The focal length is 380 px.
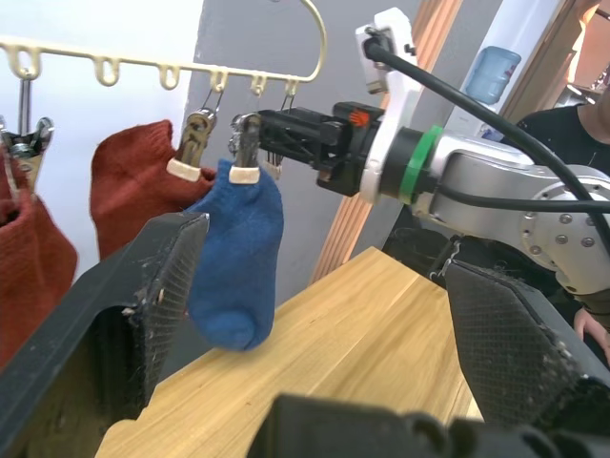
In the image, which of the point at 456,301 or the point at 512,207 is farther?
the point at 512,207

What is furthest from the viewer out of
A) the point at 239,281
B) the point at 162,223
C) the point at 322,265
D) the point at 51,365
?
the point at 322,265

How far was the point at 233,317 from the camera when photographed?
0.327 metres

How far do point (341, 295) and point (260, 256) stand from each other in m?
0.261

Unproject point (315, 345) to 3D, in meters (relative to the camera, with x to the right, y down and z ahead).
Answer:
(0.016, 0.131, 0.427)

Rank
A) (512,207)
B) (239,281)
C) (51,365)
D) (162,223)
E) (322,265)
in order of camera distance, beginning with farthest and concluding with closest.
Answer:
(322,265) > (239,281) > (512,207) > (162,223) > (51,365)

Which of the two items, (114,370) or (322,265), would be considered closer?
(114,370)

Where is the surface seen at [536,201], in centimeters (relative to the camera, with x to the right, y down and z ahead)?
(12.7, -1.5, 20.0)

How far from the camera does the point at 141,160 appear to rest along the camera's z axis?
0.780 ft

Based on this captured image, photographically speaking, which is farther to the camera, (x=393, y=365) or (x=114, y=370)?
(x=393, y=365)

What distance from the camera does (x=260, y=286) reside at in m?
0.318

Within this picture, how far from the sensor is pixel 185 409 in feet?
1.077

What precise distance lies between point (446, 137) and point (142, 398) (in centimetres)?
22.1

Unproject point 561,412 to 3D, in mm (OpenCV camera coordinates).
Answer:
(44, 31, 63)

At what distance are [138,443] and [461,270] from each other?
301 mm

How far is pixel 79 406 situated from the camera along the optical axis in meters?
0.058

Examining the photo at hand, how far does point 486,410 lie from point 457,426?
4.0 cm

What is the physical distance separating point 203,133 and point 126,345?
0.612ft

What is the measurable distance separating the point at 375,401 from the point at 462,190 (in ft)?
0.771

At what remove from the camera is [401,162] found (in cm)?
23.2

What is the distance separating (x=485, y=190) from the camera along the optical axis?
22.2 cm

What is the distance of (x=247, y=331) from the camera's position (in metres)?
0.336

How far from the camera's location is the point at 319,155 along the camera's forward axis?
0.244 meters
